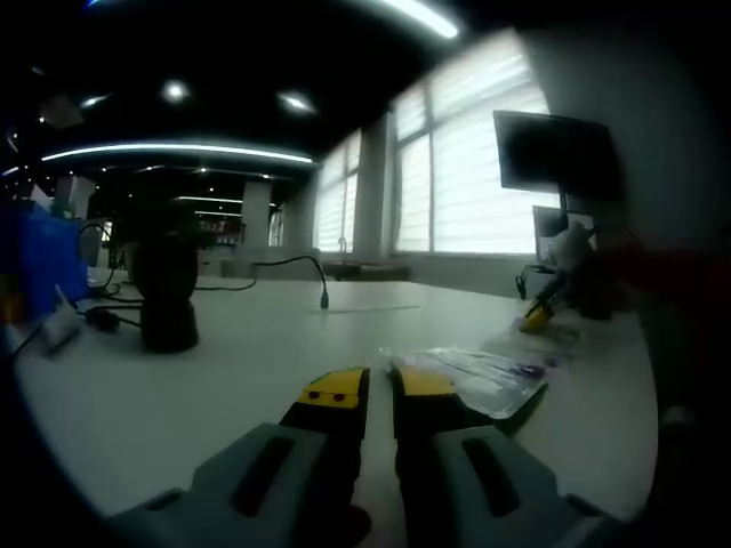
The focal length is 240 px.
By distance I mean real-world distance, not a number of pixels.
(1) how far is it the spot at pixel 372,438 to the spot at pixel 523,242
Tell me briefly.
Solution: Roughly 1.53 metres.
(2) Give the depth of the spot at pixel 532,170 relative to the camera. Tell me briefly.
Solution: Looks like 0.80 metres.
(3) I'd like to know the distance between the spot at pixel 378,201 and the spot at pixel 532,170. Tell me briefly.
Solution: roughly 1.91 metres
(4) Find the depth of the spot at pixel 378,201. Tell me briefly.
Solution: The camera is 2.58 metres from the spot at pixel 378,201.
